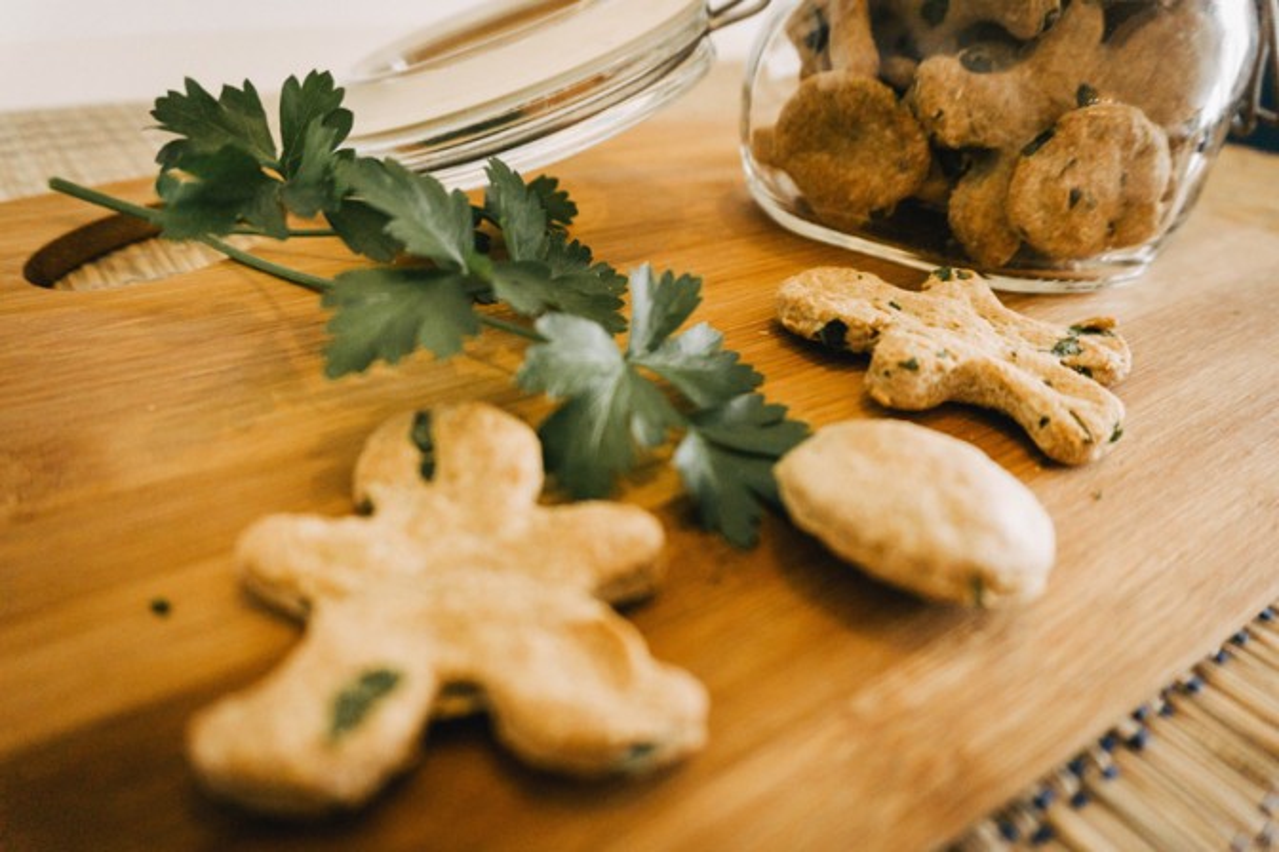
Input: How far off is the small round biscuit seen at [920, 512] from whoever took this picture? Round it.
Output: From the viewpoint of this photo, the small round biscuit seen at [920, 512] is 0.13 metres away.
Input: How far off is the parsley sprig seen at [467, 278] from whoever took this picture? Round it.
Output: From the viewpoint of this photo, the parsley sprig seen at [467, 278] is 0.17 metres away.
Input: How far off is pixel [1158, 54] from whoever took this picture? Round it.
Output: From the viewpoint of this photo, pixel [1158, 54] is 0.19 metres away.
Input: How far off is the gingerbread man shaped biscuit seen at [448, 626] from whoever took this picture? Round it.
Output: From the viewpoint of this photo, the gingerbread man shaped biscuit seen at [448, 626] is 0.12 metres away.
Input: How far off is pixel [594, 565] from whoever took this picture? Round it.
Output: From the viewpoint of this photo, pixel [594, 565] is 0.12 metres away.
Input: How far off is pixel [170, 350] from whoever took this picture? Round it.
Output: From the viewpoint of this photo, pixel [170, 350] is 0.18 metres away.
